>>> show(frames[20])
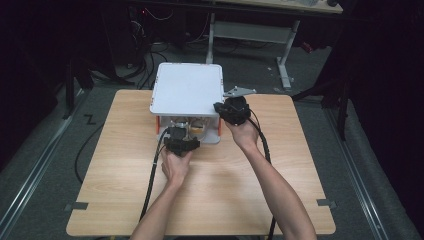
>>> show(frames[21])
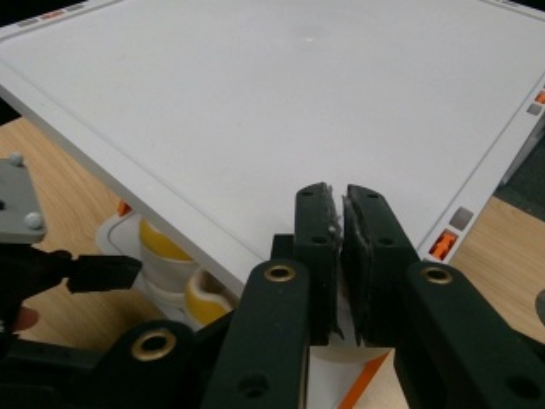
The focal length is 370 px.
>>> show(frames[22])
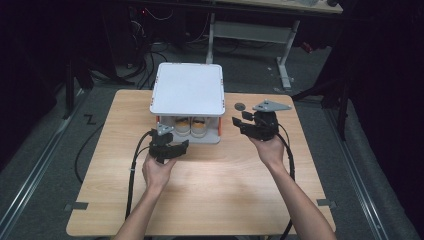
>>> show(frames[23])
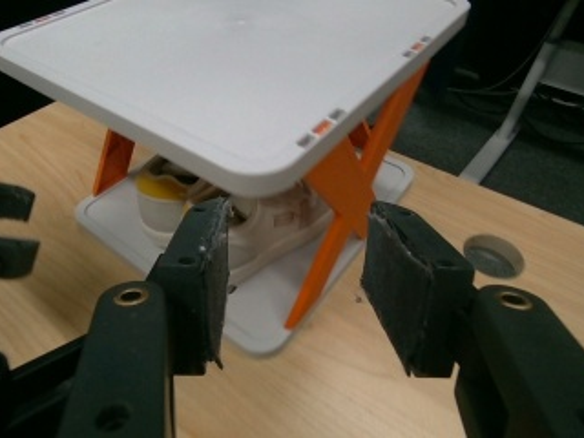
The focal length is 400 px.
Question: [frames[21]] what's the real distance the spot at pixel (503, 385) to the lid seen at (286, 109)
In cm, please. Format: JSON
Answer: {"result_cm": 13.4}

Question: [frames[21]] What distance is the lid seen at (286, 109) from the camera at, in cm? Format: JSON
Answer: {"result_cm": 16.0}

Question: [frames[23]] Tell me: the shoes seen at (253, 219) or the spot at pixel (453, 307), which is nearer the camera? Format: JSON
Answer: {"result": "spot at pixel (453, 307)"}

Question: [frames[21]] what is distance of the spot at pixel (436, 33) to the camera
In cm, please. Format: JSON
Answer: {"result_cm": 20.8}

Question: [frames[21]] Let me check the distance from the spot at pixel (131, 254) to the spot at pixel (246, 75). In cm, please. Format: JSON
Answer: {"result_cm": 18.9}

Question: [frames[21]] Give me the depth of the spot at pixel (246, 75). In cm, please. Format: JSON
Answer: {"result_cm": 17.8}

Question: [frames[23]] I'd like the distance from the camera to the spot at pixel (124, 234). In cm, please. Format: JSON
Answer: {"result_cm": 34.7}

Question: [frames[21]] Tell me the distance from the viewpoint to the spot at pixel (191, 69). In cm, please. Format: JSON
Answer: {"result_cm": 18.2}

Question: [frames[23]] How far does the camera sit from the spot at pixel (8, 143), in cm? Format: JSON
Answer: {"result_cm": 44.8}

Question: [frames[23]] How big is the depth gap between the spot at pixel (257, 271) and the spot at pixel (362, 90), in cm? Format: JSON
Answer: {"result_cm": 11.1}

